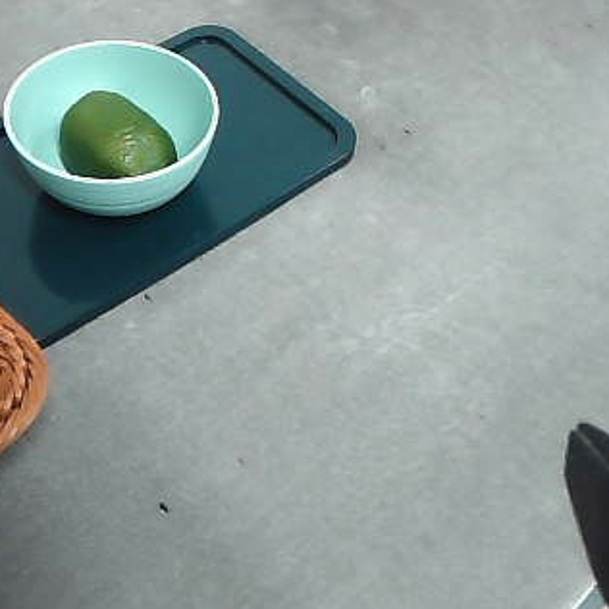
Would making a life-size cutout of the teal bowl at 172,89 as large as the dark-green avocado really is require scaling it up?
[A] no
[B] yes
[A]

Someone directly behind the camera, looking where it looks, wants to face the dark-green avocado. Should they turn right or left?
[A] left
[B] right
[A]

